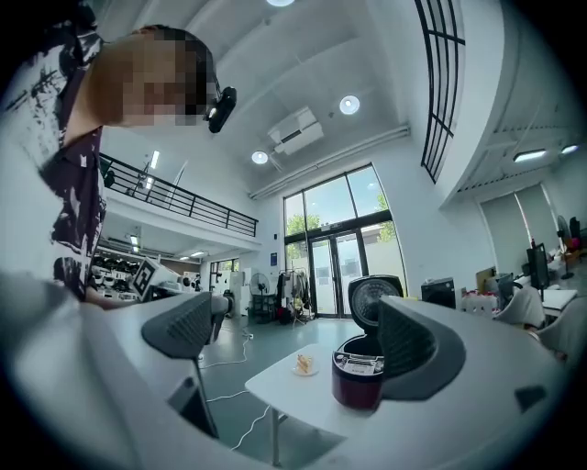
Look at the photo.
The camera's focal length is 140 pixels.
the point at (401, 272) depth estimate: 2.87 m
farther from lens, the point at (386, 209) or the point at (373, 325): The point at (386, 209)
viewer distance to the point at (252, 165): 5.74 m
